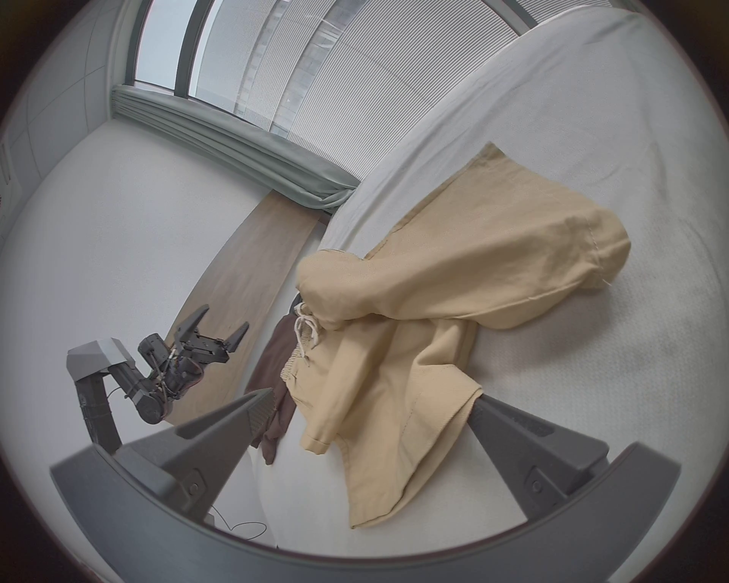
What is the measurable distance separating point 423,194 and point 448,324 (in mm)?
267

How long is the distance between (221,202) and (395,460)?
1.441 meters

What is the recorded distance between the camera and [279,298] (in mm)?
1004

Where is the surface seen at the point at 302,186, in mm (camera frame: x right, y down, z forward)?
(-398, -670, 1132)

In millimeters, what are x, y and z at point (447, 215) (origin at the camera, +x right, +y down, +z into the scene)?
(101, -93, 219)

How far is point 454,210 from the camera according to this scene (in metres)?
0.209

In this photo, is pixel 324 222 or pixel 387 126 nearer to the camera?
pixel 387 126

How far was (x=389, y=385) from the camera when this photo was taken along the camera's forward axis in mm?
174

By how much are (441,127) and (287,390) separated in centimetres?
73.1

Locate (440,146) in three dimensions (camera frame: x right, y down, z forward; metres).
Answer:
(0.161, -0.306, 0.341)

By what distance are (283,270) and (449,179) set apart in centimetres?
98.2

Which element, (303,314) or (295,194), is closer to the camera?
(303,314)

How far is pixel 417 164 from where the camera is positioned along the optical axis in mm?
402

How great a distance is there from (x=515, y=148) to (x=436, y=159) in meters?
0.197

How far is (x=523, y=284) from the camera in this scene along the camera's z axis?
8.2cm

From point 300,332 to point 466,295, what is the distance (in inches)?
14.05

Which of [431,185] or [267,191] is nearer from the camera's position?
[431,185]

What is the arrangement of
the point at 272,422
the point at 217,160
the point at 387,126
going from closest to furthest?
the point at 272,422 < the point at 387,126 < the point at 217,160

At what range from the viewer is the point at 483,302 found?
10.1 centimetres

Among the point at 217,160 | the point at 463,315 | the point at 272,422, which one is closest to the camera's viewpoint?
the point at 463,315

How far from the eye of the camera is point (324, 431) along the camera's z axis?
0.494 feet

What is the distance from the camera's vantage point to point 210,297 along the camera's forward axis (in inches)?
31.10

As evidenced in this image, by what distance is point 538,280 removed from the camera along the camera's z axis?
0.075 m
